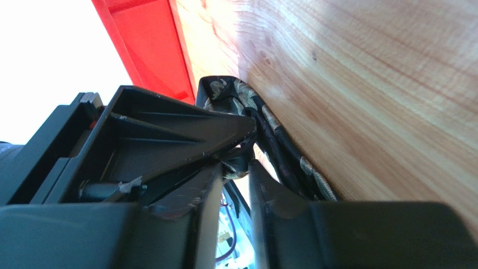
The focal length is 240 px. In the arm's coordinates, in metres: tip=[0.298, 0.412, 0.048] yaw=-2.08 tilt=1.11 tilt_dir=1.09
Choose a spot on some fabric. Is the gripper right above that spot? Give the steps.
Fabric: at (226, 95)
Where the gripper would land: (265, 148)
Gap right in the image ≈ -0.050 m
Gap up in the image ≈ 0.005 m
Image right, in the arm's axes = (cos(yaw), sin(yaw)) = (cos(-2.08), sin(-2.08)) = (-0.487, -0.873)
Image up, in the arm's axes = (-sin(yaw), cos(yaw)) = (0.873, -0.487)
Move = gap right × image right + gap up × image up = -0.050 × (-0.487, -0.873) + 0.005 × (0.873, -0.487) = (0.029, 0.041) m
New position = tip + move = (0.298, 0.412) + (0.029, 0.041) = (0.327, 0.453) m
Length of the move = √(0.029² + 0.041²) = 0.050 m
Lined up (within 0.02 m)? 0.050 ≥ 0.02, so no
